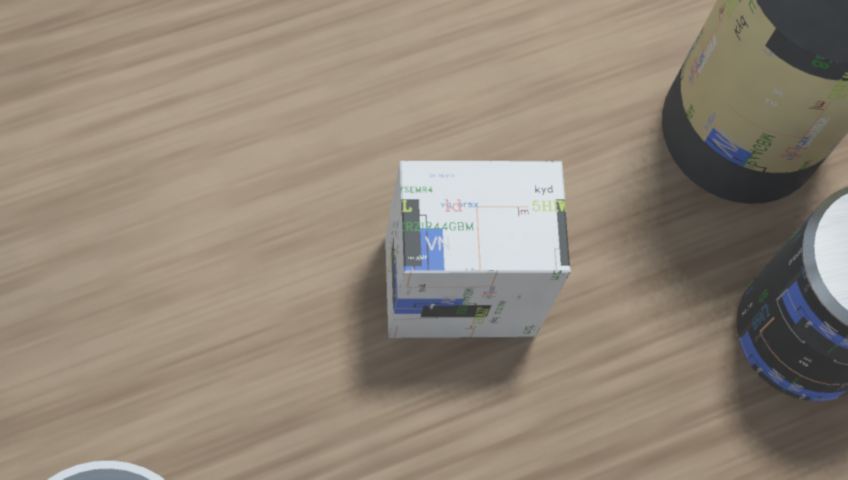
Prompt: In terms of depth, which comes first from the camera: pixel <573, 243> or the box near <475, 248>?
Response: The box near <475, 248>.

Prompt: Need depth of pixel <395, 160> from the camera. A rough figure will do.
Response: 775 millimetres.

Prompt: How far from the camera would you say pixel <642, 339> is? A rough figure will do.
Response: 752 millimetres.

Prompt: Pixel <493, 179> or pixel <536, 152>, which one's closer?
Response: Pixel <493, 179>.

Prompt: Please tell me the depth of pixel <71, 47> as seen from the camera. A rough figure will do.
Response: 781 millimetres.

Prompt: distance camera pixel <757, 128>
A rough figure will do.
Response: 710 millimetres.

